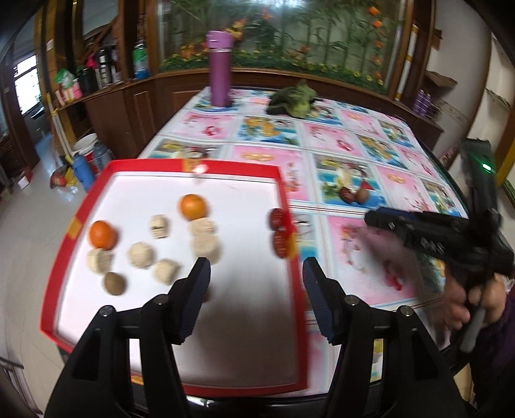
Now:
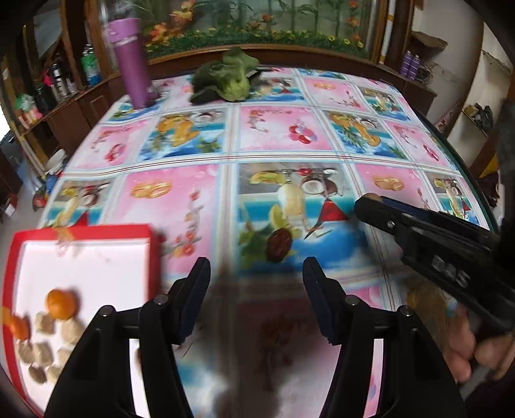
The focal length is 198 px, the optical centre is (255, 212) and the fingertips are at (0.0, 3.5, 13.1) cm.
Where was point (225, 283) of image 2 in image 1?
[318, 206]
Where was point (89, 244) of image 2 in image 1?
[214, 179]
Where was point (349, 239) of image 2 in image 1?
[376, 198]
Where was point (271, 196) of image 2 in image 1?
[333, 172]
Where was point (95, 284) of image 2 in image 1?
[224, 202]
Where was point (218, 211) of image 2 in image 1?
[307, 174]
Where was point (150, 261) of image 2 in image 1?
[280, 190]
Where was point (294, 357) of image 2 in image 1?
[360, 247]
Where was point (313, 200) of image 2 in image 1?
[356, 178]
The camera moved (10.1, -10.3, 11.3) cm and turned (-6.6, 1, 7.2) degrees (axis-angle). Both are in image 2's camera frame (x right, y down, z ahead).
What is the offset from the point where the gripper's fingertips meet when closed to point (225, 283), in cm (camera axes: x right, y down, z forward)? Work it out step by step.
Same point in image 1: (318, 206)
Lens distortion: small
With the camera's turn undone = (318, 206) rotated by (6.6, -1, -7.2) degrees = (312, 175)
Shift in y = 175 - 283 = -108 px
Pixels from centre = 175 - 212 = -37 px
Depth = (focal length * move down - pixels from centre * move ahead) / shift = (198 * (-10.3) - (-37) * 11.3) / (-108) = (-2039.4 - (-418.1)) / (-108) = -1621.3 / (-108) = 15.0 cm
Right of the camera: about -2.4 cm
Down from the camera: about 5.7 cm
Offset = (right, down, depth) - fingertips = (-2.4, 5.7, 15.0) - (0.0, 3.5, 13.1) = (-2.4, 2.2, 1.9) cm
If I closed now, would that point be between the fingertips? no
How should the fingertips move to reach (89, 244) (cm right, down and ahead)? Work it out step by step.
Same point in image 1: (214, 179)
Lens distortion: too large to triangulate
Depth by eye: about 14.8 cm
Right of the camera: about -17.0 cm
Down from the camera: about 3.4 cm
Offset = (right, down, depth) - fingertips = (-17.0, 3.4, 14.8) - (0.0, 3.5, 13.1) = (-17.0, -0.1, 1.7) cm
If I closed now, would that point be between the fingertips? no
